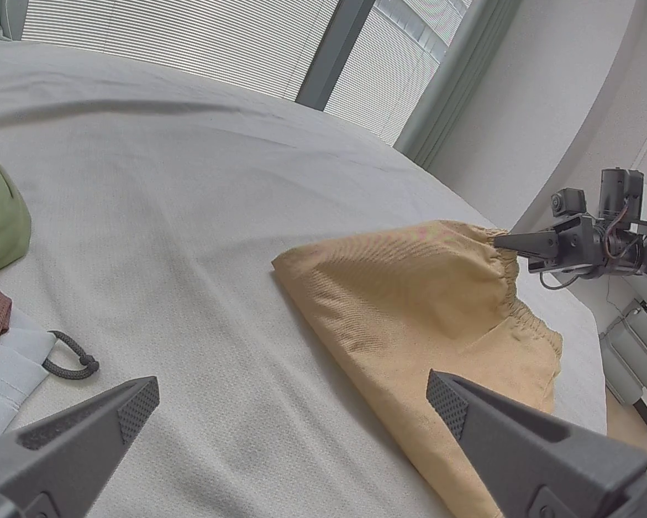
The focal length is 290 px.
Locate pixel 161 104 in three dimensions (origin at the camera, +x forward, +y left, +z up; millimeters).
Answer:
(419, 287, 278)

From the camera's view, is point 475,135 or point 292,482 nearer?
point 292,482

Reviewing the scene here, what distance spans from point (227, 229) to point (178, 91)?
1.761 ft

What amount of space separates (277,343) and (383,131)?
1822mm

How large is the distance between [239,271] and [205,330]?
66mm

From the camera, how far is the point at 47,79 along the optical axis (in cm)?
30.4

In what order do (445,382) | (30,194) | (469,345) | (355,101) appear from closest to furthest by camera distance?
(445,382)
(30,194)
(469,345)
(355,101)

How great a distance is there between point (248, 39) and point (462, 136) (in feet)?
5.19

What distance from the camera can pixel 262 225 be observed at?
0.29m

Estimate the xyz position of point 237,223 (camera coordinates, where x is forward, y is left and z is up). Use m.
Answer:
(0.275, 0.085, 0.035)

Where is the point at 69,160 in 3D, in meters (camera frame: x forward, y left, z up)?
(0.211, 0.256, 0.097)

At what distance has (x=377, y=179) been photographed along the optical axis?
668mm

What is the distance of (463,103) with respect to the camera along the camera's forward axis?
1.74 m

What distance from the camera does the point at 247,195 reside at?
32.4cm

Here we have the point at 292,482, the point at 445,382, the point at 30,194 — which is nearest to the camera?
the point at 445,382

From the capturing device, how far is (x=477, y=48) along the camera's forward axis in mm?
1462

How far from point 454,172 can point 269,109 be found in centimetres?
161.3

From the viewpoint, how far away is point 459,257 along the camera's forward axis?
0.864 feet

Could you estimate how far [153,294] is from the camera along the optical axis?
0.17 meters

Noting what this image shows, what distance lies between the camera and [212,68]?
0.98m

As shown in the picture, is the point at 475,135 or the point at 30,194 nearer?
the point at 30,194

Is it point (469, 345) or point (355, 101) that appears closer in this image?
point (469, 345)

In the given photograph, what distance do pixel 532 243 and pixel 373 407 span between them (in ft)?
0.77
